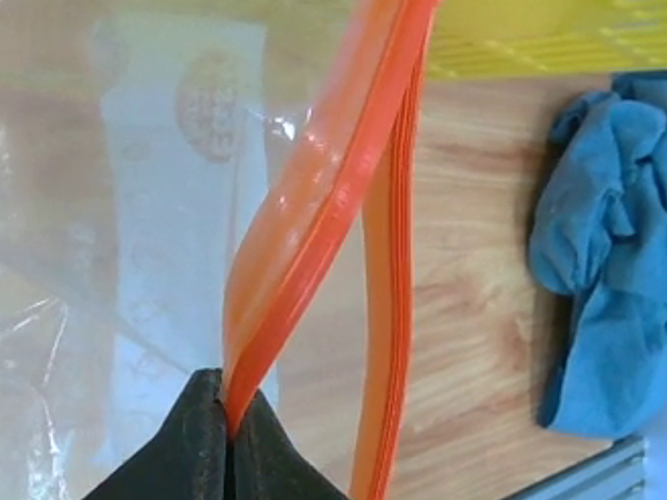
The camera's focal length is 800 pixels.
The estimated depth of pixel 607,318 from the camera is 638 mm.
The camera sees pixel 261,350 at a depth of 120 mm.
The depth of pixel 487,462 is 593 mm.
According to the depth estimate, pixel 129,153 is 329 mm from the camera.
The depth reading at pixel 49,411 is 323 mm.
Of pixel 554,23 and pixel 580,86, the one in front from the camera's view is pixel 554,23.
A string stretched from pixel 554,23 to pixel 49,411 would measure 260 mm.
